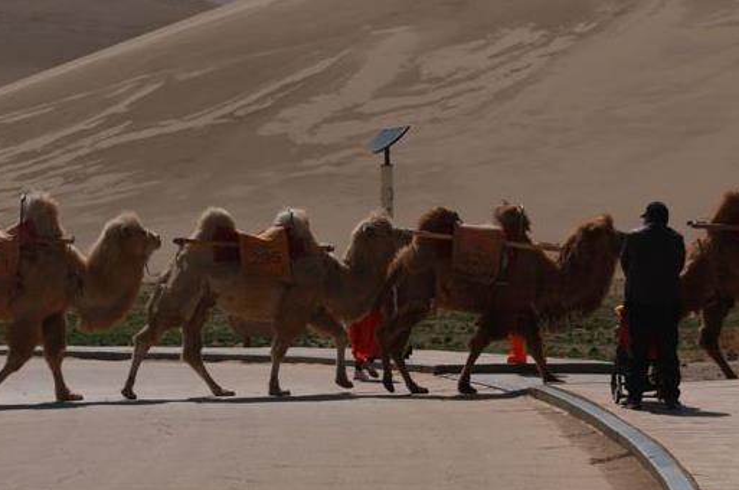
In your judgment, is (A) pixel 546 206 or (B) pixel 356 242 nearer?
(B) pixel 356 242

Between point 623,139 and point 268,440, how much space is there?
5195 cm

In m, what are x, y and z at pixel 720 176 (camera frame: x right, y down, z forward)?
(10.08, -1.97, 61.17)

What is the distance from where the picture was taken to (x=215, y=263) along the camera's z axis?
68.3 ft

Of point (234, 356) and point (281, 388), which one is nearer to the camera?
point (281, 388)

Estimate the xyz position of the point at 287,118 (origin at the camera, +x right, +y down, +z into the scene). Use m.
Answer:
(-2.97, -4.55, 76.61)

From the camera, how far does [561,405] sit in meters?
18.1

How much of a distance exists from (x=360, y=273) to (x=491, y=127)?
4927 cm

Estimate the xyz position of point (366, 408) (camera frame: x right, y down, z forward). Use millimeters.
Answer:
(-25, 1400, 18247)

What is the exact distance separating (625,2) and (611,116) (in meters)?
11.7

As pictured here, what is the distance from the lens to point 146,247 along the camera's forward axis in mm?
21042

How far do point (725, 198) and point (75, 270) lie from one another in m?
6.41

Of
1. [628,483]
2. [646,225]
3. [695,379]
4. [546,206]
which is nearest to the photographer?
[628,483]

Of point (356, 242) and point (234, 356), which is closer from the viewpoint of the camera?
point (356, 242)

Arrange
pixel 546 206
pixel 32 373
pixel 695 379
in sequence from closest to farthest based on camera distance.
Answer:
1. pixel 695 379
2. pixel 32 373
3. pixel 546 206

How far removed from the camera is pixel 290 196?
68068 millimetres

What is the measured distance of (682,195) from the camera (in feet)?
199

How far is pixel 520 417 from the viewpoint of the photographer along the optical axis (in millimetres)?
17399

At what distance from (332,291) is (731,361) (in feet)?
22.2

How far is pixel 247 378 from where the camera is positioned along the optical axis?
954 inches

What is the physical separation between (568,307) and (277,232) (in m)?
2.98

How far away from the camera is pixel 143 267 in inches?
832

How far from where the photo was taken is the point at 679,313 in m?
17.8
